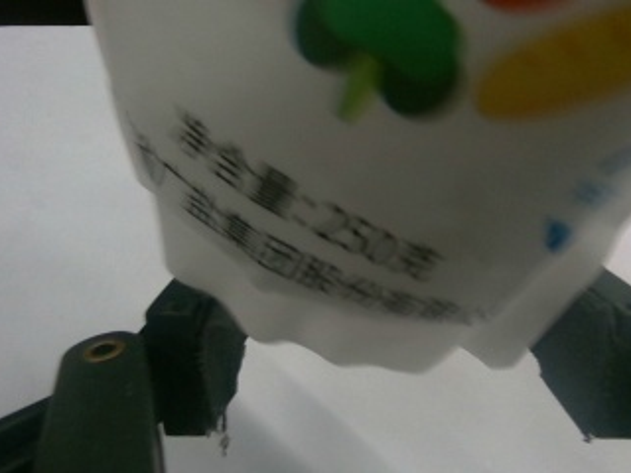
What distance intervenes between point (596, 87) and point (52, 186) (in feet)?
0.703

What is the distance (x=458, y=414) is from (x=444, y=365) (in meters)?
0.020

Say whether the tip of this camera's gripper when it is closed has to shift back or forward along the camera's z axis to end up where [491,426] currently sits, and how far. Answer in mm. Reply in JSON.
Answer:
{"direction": "forward", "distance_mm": 36}

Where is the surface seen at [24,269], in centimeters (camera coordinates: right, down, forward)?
(-10.6, 1.2, 16.3)

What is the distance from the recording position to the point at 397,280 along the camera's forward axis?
0.202 ft

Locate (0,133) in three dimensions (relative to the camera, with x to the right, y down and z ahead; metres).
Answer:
(-0.154, -0.051, 0.220)

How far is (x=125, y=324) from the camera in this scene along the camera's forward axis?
0.153 metres

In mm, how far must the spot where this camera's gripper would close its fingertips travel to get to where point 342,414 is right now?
61

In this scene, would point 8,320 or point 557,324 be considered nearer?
point 557,324

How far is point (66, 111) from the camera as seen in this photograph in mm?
246

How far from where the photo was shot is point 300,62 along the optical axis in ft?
0.157

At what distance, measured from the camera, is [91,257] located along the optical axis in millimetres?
173

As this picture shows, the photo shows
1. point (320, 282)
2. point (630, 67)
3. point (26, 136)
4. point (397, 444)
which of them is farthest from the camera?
point (26, 136)

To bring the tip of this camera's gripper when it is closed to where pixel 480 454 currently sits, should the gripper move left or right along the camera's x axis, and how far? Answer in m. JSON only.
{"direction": "right", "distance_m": 0.039}

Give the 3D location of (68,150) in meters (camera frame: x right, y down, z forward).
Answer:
(-0.122, -0.043, 0.220)

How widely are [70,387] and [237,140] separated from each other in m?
0.041

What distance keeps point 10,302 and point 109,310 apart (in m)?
0.031

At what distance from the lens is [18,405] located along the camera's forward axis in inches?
5.03

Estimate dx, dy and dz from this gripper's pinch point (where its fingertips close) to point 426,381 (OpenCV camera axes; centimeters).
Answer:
(2.5, 4.8, 4.6)

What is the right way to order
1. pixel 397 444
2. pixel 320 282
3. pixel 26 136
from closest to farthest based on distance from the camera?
pixel 320 282
pixel 397 444
pixel 26 136

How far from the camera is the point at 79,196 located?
197mm

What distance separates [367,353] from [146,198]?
0.162 meters

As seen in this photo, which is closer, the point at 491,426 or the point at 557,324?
the point at 557,324

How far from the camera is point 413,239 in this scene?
0.187 ft

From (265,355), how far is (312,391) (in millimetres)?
21

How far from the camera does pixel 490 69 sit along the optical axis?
4.3cm
